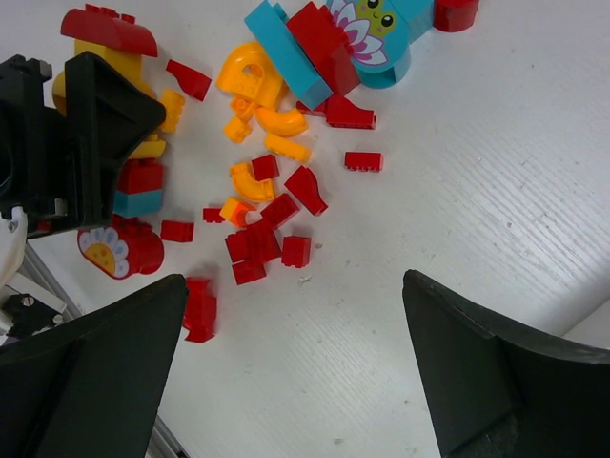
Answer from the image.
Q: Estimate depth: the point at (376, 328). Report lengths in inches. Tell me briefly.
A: From where the picture was taken, the point at (376, 328) is about 10.4 in away.
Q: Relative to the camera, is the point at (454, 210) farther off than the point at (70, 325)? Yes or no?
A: yes
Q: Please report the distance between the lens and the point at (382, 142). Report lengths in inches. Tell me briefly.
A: In camera coordinates, the point at (382, 142) has a depth of 10.2 in.
